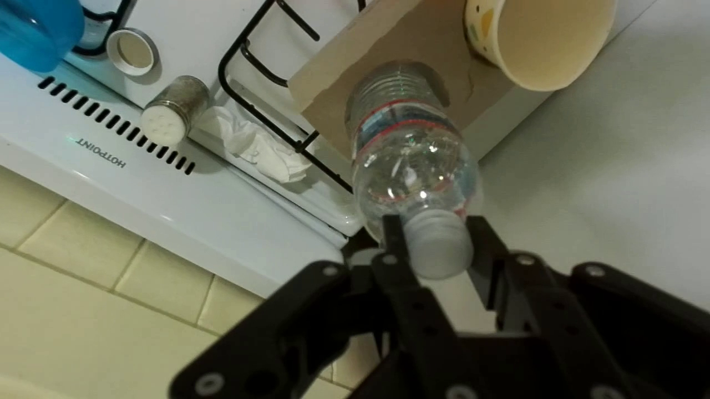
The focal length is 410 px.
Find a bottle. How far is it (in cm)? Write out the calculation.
Pixel: (415, 168)
Endpoints: (353, 180), (474, 161)
Span in pixels = sqrt((474 - 353)^2 + (180 - 161)^2) = 122 px
True span ≈ 5.7 cm
Distance = focal length * true span / span in pixels = 410 * 5.7 / 122 = 19.2 cm
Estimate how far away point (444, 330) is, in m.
0.088
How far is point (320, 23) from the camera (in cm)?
40.2
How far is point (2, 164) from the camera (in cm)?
37.1
